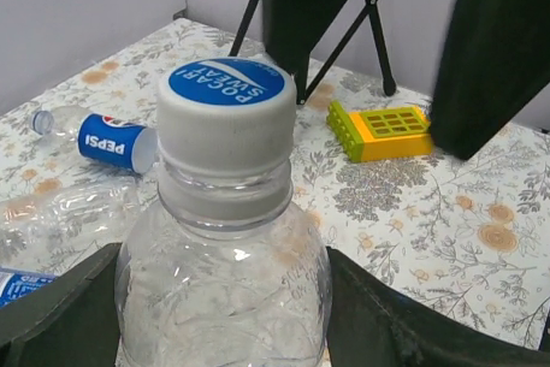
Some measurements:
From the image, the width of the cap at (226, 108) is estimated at 2.8 centimeters.
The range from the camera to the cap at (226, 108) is 8.9 centimeters.
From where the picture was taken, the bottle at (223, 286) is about 11.0 centimeters away.
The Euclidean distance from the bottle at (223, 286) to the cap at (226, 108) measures 4.3 centimeters.
